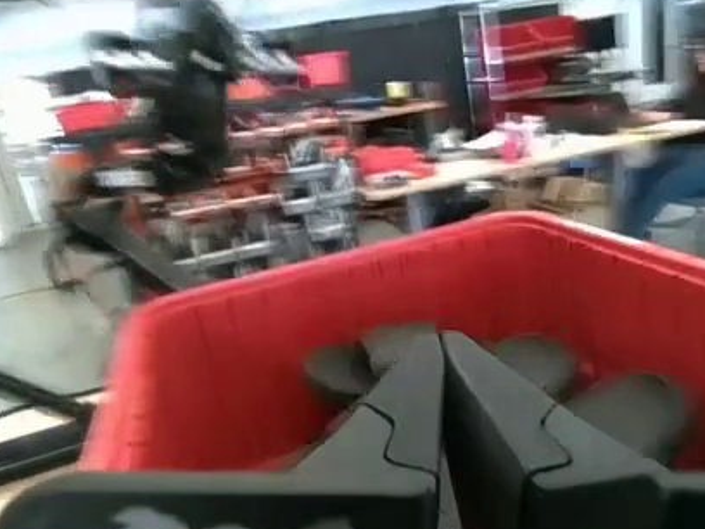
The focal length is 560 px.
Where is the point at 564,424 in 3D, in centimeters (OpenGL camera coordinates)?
(2.6, -2.0, -6.7)

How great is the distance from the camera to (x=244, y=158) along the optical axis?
236.0 cm

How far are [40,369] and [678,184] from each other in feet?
11.693

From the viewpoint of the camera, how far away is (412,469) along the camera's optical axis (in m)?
0.057

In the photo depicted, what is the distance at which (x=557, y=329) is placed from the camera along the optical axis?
1.901 feet

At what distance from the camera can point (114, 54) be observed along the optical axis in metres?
0.492

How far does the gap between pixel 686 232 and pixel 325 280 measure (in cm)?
328.8

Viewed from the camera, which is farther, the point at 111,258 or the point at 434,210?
the point at 434,210

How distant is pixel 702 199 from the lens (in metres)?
2.985

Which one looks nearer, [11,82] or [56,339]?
[56,339]

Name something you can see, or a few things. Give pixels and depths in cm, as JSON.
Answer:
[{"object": "slide sandals", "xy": [622, 405], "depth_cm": 37.9}]

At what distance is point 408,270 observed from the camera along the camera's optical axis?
584mm

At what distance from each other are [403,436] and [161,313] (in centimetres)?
50.0

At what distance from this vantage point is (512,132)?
2.525 m

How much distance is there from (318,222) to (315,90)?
0.538m

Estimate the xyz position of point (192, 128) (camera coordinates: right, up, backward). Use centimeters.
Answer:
(-15.8, 13.4, -56.2)

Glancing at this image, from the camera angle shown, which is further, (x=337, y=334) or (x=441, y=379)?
(x=337, y=334)

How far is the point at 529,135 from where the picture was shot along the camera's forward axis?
8.648 feet
